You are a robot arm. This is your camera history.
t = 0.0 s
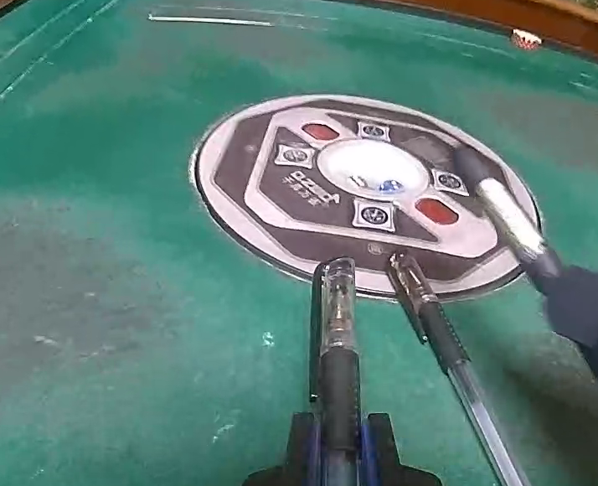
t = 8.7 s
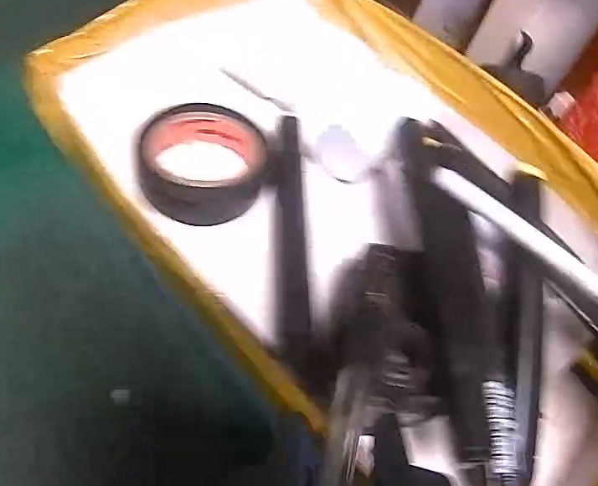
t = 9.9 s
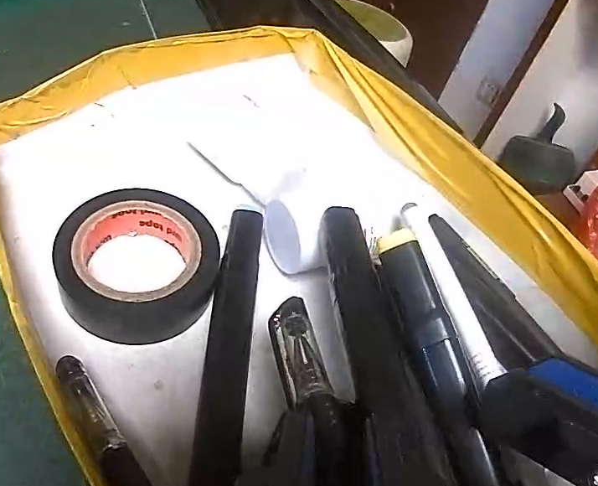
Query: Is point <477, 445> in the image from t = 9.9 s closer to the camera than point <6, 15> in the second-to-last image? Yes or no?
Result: yes
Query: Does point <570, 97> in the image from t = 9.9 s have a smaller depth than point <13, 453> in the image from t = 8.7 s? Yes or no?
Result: no
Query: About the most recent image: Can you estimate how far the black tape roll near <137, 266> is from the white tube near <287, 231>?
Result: about 0.058 m
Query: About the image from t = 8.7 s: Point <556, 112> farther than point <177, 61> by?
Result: about 0.836 m
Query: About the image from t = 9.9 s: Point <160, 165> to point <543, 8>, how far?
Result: about 1.418 m
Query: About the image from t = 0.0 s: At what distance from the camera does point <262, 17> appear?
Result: about 0.497 m
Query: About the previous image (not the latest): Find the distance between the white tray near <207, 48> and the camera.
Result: about 0.257 m
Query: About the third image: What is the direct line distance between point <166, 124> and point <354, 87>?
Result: about 0.096 m
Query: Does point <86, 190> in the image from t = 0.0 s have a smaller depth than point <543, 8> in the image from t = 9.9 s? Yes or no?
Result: yes
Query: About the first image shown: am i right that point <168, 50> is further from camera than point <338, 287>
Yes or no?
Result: yes
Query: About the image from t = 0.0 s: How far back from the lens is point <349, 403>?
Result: about 0.122 m
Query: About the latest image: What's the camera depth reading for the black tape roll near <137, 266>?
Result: about 0.186 m
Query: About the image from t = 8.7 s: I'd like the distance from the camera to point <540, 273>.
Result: about 0.166 m
